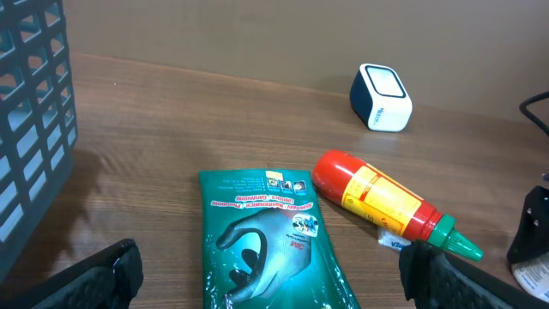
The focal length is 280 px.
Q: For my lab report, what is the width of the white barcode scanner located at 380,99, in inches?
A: 4.7in
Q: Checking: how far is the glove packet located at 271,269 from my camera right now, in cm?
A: 24.4cm
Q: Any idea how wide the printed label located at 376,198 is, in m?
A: 0.050m
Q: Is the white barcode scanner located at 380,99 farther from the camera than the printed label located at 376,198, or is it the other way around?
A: the white barcode scanner
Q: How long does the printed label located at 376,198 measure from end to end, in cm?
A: 7.2cm
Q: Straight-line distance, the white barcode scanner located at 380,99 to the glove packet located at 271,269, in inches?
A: 15.1in
